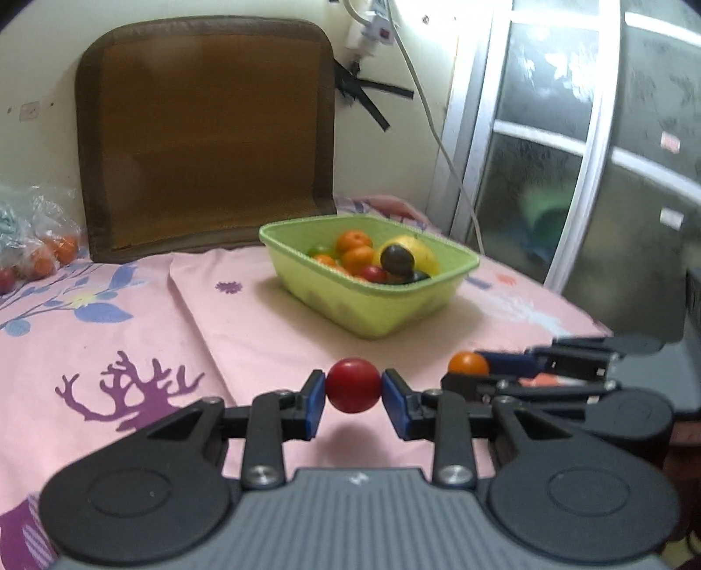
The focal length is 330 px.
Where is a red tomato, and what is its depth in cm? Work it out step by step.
Position in the image: (353, 391)
Endpoints: (353, 358), (353, 414)
Apparent size = 414 - 358 = 56 px
Physical size ≈ 2.5 cm
Depth = focal length * physical size / apparent size = 330 * 2.5 / 56 = 14.7 cm
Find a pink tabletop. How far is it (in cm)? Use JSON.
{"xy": [246, 325], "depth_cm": 24.4}
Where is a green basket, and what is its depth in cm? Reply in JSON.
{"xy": [377, 309], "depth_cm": 22.7}
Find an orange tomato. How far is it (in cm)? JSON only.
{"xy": [468, 364], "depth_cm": 20.2}
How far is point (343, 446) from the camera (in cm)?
16.1
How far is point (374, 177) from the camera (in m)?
0.581
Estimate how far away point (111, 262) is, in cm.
31.1
